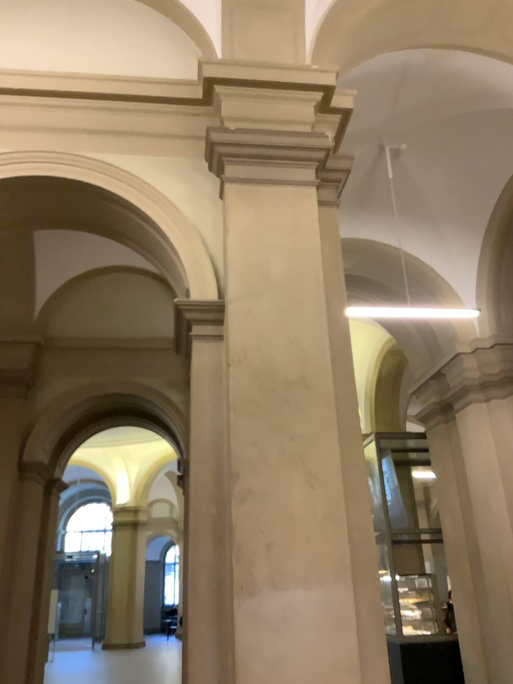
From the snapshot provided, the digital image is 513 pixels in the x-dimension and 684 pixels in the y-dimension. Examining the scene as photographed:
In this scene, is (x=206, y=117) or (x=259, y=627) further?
(x=206, y=117)

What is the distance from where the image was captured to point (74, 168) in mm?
3471

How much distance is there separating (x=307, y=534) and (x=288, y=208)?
1.79 metres

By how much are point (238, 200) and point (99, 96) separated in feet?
3.81

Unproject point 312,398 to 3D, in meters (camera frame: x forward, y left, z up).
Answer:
(2.88, -0.29, -0.32)

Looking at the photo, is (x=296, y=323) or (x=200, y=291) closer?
(x=296, y=323)

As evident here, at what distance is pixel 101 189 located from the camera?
346 centimetres

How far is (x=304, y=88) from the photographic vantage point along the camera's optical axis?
3643mm

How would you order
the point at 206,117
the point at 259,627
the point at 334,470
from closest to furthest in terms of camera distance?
the point at 259,627 → the point at 334,470 → the point at 206,117

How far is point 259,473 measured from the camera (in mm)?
2693

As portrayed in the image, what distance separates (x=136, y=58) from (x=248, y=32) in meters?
0.78

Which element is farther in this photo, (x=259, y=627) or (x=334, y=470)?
(x=334, y=470)

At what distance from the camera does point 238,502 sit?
2717mm

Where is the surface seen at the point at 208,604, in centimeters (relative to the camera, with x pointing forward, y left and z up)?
(267, 22, -125)

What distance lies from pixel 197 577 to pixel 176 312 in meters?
1.38

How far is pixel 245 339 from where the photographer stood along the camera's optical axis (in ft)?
9.75

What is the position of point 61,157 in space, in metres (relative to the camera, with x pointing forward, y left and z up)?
(3.51, 1.18, 1.08)

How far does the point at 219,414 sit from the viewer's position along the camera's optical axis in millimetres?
2896

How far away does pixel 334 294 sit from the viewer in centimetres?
322

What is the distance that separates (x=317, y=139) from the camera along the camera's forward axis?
350cm

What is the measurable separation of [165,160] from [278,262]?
1.05 metres

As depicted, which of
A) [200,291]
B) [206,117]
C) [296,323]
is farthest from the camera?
[206,117]

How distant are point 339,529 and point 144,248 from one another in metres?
2.10
